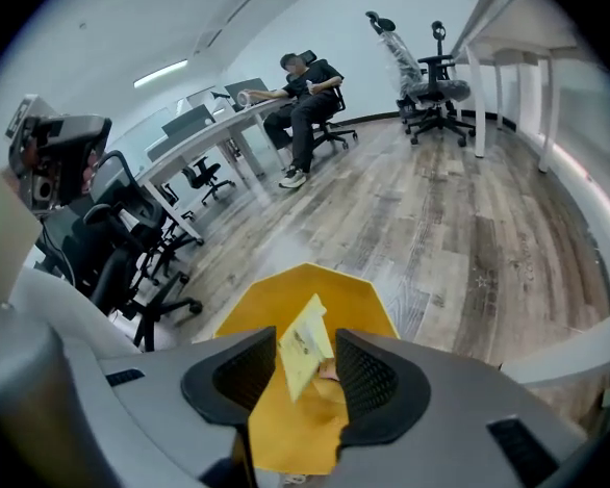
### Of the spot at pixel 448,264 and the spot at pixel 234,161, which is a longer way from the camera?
spot at pixel 234,161

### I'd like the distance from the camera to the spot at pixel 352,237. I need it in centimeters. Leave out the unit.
59.9

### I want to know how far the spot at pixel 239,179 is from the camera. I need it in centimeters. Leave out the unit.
249.5

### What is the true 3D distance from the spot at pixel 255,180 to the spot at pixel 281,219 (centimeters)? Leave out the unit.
132.2

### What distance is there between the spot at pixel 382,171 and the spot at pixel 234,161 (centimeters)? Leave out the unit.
222.1

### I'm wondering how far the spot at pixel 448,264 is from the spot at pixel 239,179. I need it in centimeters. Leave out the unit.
286.6

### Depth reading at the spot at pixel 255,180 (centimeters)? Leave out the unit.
194.1

